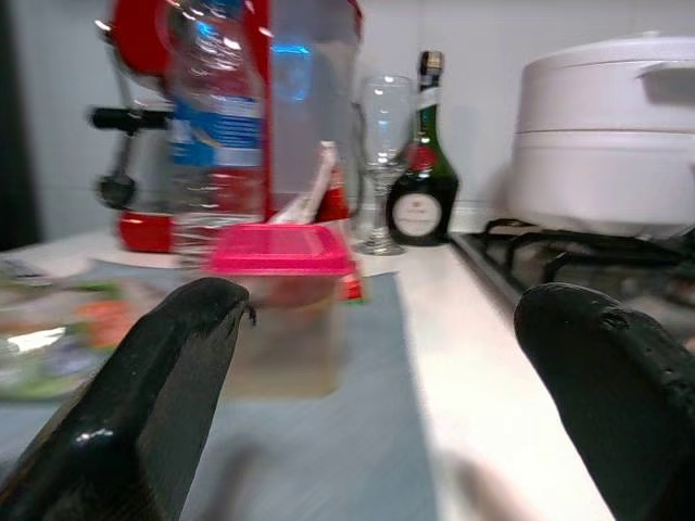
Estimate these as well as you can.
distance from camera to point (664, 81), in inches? 14.4in.
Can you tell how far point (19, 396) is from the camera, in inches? Its depth is about 6.6in.
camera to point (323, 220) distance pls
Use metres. It's 0.303m away.
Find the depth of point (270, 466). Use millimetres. Point (270, 466) sits about 146mm away.
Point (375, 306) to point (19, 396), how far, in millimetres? I get 204mm.
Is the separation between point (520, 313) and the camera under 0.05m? no
